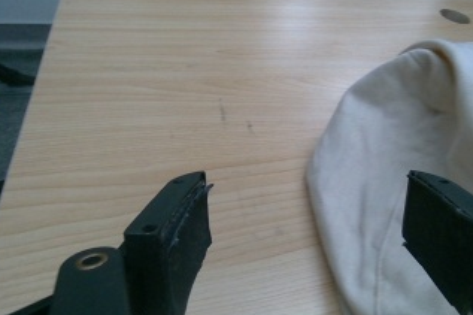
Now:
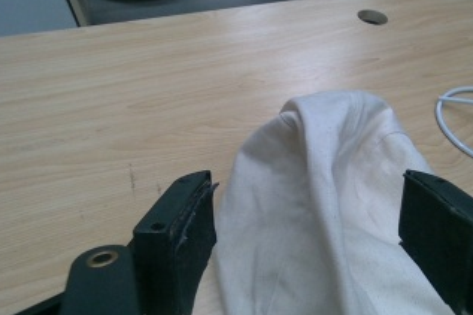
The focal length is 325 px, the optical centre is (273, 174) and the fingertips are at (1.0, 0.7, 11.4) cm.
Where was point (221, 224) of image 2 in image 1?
[322, 161]
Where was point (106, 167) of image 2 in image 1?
[196, 98]
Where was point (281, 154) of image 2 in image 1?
[397, 97]
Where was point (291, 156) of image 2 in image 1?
[409, 99]
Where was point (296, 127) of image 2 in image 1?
[429, 65]
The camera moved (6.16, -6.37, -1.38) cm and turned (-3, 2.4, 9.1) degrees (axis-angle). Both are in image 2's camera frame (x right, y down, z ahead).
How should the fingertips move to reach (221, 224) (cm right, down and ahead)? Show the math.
Match in image 1: (322, 161)
Lens distortion: small
Without the rotation = (322, 161) rotated by (3, -2.4, -9.1) degrees = (304, 138)
Shift in y = 138 - 224 = -86 px
Pixels from centre = 138 - 174 = -36 px
Depth = (focal length * move down - pixels from centre * move ahead) / shift = (325 * (-6.37) - (-36) * (-1.38)) / (-86) = (-2070.25 - 49.68) / (-86) = -2119.93 / (-86) = 24.7 cm
Right of the camera = (x - centre x) * depth / focal length = (221 - 273) * 24.7 / 325 = -4.0 cm
Down from the camera = (y - centre y) * depth / focal length = (224 - 174) * 24.7 / 325 = 3.8 cm
Offset = (right, down, depth) - fingertips = (-4.0, 3.8, 24.7) - (1.0, 0.7, 11.4) = (-5.0, 3.1, 13.3) cm
Between the fingers? no
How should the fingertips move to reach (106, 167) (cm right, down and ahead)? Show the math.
Match in image 1: (196, 98)
Lens distortion: small
Without the rotation = (196, 98) rotated by (3, -2.4, -9.1) degrees = (168, 94)
Shift in y = 94 - 167 = -73 px
Pixels from centre = 94 - 174 = -80 px
Depth = (focal length * move down - pixels from centre * move ahead) / shift = (325 * (-6.37) - (-80) * (-1.38)) / (-73) = (-2070.25 - 110.4) / (-73) = -2180.65 / (-73) = 29.9 cm
Right of the camera = (x - centre x) * depth / focal length = (106 - 273) * 29.9 / 325 = -15.4 cm
Down from the camera = (y - centre y) * depth / focal length = (167 - 174) * 29.9 / 325 = -0.6 cm
Offset = (right, down, depth) - fingertips = (-15.4, -0.6, 29.9) - (1.0, 0.7, 11.4) = (-16.4, -1.3, 18.5) cm
Between the fingers? no
